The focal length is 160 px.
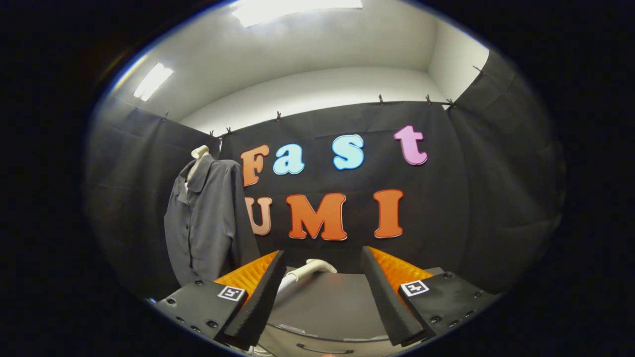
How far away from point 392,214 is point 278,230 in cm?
73.8

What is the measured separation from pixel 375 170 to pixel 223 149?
1.433 meters

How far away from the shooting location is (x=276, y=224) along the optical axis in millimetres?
1049

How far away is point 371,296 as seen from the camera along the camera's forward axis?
303mm

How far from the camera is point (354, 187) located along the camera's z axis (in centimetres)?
95.3

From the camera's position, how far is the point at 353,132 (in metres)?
1.014

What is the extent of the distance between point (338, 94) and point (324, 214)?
1524 mm

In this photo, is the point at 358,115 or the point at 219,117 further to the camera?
the point at 219,117

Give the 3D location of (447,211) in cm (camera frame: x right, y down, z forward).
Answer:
(75.5, 18.6, 75.8)

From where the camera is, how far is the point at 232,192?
0.400 metres

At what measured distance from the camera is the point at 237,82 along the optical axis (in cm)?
178.0

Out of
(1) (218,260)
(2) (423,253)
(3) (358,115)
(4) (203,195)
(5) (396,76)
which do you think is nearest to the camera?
(1) (218,260)

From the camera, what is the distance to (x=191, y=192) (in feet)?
1.380

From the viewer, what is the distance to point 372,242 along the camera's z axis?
87.4 cm

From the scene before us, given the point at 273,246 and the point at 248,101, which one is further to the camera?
the point at 248,101

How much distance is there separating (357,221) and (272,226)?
57.8 cm

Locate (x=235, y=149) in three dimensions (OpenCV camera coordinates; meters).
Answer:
(-0.806, -0.382, 1.341)

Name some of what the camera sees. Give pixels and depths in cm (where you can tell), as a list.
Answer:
- grey table (327, 302): 29.6 cm
- black cloth wall (471, 199)
